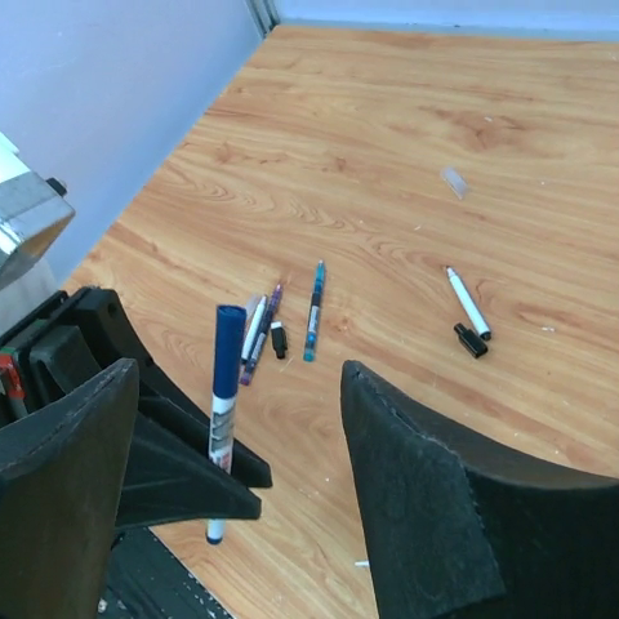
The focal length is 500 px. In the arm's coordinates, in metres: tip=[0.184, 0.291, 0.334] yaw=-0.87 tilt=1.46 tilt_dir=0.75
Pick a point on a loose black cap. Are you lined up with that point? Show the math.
Loose black cap: pixel (471, 341)
Where the gripper would land if it went straight down: (395, 537)
Offset right in the image ~ 0.092 m
Offset up in the image ~ 0.151 m
Image right, in the arm's axes = (cos(yaw), sin(yaw)) = (cos(-0.87), sin(-0.87)) = (0.645, -0.764)
Image up, in the arm's axes = (-sin(yaw), cos(yaw)) = (0.764, 0.645)
Move = offset right * image right + offset up * image up = 0.092 * (0.645, -0.764) + 0.151 * (0.764, 0.645) = (0.175, 0.027) m
New position = tip + move = (0.184, 0.291) + (0.175, 0.027) = (0.359, 0.318) m
Length of the move = sqrt(0.175**2 + 0.027**2) = 0.177 m
Lined up (within 0.02 m)? 0.177 >= 0.02, so no
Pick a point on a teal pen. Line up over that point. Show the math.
Teal pen: pixel (312, 308)
Where the gripper would land if it went straight down: (395, 537)
Offset right in the image ~ -0.048 m
Offset up in the image ~ 0.224 m
Image right, in the arm's axes = (cos(yaw), sin(yaw)) = (cos(-0.87), sin(-0.87)) = (0.645, -0.764)
Image up, in the arm's axes = (-sin(yaw), cos(yaw)) = (0.764, 0.645)
Move = offset right * image right + offset up * image up = -0.048 * (0.645, -0.764) + 0.224 * (0.764, 0.645) = (0.140, 0.181) m
New position = tip + move = (0.184, 0.291) + (0.140, 0.181) = (0.324, 0.472) m
Length of the move = sqrt(0.140**2 + 0.181**2) = 0.229 m
Already lined up (within 0.02 m)? 0.229 >= 0.02, so no
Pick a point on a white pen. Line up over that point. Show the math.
White pen: pixel (467, 299)
Where the gripper would land if it went straight down: (395, 537)
Offset right in the image ~ 0.099 m
Offset up in the image ~ 0.195 m
Image right, in the arm's axes = (cos(yaw), sin(yaw)) = (cos(-0.87), sin(-0.87)) = (0.645, -0.764)
Image up, in the arm's axes = (-sin(yaw), cos(yaw)) = (0.764, 0.645)
Move = offset right * image right + offset up * image up = 0.099 * (0.645, -0.764) + 0.195 * (0.764, 0.645) = (0.213, 0.050) m
New position = tip + move = (0.184, 0.291) + (0.213, 0.050) = (0.397, 0.341) m
Length of the move = sqrt(0.213**2 + 0.050**2) = 0.219 m
Already lined up (within 0.02 m)? 0.219 >= 0.02, so no
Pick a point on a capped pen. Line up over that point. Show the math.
Capped pen: pixel (227, 388)
Where the gripper would land if it went straight down: (395, 537)
Offset right in the image ~ -0.021 m
Offset up in the image ~ 0.017 m
Image right, in the arm's axes = (cos(yaw), sin(yaw)) = (cos(-0.87), sin(-0.87)) = (0.645, -0.764)
Image up, in the arm's axes = (-sin(yaw), cos(yaw)) = (0.764, 0.645)
Move = offset right * image right + offset up * image up = -0.021 * (0.645, -0.764) + 0.017 * (0.764, 0.645) = (-0.001, 0.027) m
New position = tip + move = (0.184, 0.291) + (-0.001, 0.027) = (0.183, 0.318) m
Length of the move = sqrt((-0.001)**2 + 0.027**2) = 0.027 m
Already lined up (within 0.02 m)? 0.027 >= 0.02, so no
